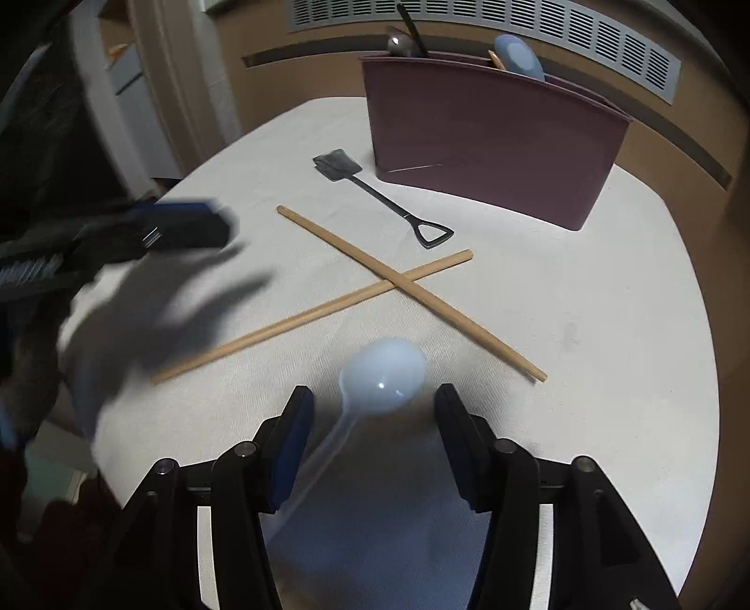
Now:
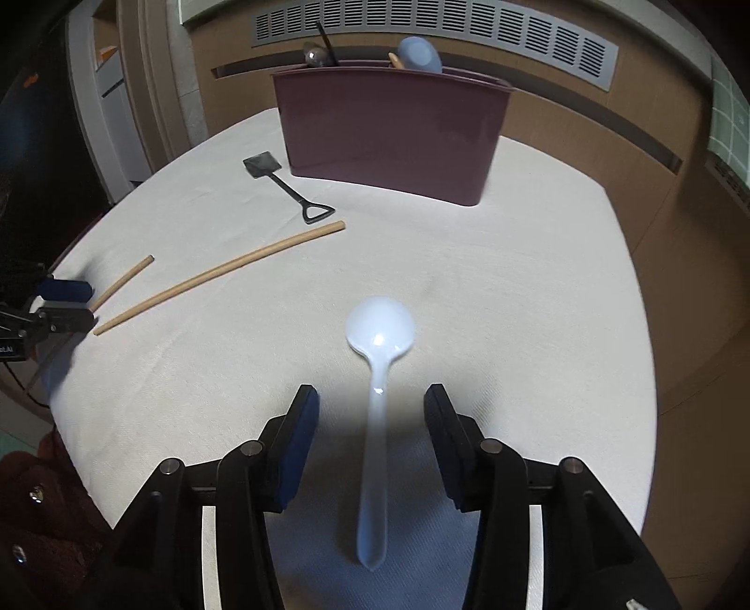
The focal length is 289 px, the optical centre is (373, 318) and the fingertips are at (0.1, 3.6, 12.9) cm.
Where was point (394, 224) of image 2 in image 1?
[517, 252]
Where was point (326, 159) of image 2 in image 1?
[422, 164]
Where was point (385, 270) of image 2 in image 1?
[524, 312]
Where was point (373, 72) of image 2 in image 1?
[479, 72]
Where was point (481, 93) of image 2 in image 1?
[601, 118]
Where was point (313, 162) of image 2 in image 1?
[407, 166]
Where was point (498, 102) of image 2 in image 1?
[617, 128]
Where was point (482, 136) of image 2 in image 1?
[596, 162]
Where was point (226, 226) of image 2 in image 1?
[319, 246]
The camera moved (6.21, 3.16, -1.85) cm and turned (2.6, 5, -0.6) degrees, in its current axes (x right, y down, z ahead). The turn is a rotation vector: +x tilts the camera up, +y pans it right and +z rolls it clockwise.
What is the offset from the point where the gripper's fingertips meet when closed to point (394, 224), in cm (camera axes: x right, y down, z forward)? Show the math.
Match in image 1: (517, 252)
Lens distortion: too large to triangulate
Depth ≈ 19.0 cm
Right of the camera ≈ 1.4 cm
Down from the camera ≈ -6.4 cm
From the fingertips = (right, down, depth) − fingertips = (1.4, -6.4, 19.0) − (0.1, 3.6, 12.9) = (1.3, -10.0, 6.1) cm
If I closed now, would that point be between the fingertips? no
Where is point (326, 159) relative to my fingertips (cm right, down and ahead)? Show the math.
Match in image 1: (422, 164)
Lens distortion: too large to triangulate
Depth ≈ 22.0 cm
Right of the camera ≈ -4.1 cm
Down from the camera ≈ -13.7 cm
From the fingertips = (right, down, depth) − fingertips = (-4.1, -13.7, 22.0) − (0.1, 3.6, 12.9) = (-4.2, -17.3, 9.1) cm
If I closed now, would that point be between the fingertips? no
